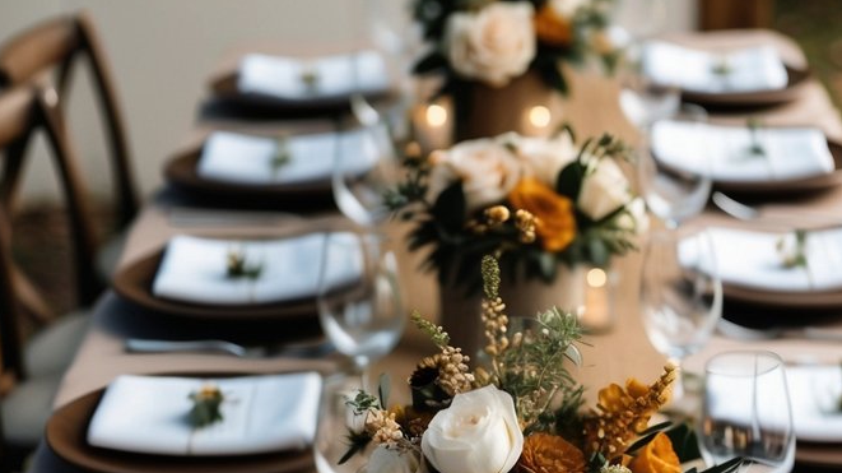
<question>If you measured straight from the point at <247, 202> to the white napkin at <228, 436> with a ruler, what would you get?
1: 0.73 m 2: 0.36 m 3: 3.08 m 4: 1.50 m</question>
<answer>1</answer>
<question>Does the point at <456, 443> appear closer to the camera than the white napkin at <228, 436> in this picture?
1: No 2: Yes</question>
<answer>2</answer>
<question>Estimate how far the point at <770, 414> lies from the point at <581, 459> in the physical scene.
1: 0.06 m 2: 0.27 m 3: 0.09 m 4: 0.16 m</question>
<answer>2</answer>
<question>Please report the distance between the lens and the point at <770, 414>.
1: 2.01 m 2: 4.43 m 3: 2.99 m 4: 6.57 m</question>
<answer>1</answer>
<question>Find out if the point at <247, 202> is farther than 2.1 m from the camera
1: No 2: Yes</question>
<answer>2</answer>
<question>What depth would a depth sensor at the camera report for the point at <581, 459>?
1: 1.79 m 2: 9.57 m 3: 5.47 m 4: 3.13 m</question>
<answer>1</answer>
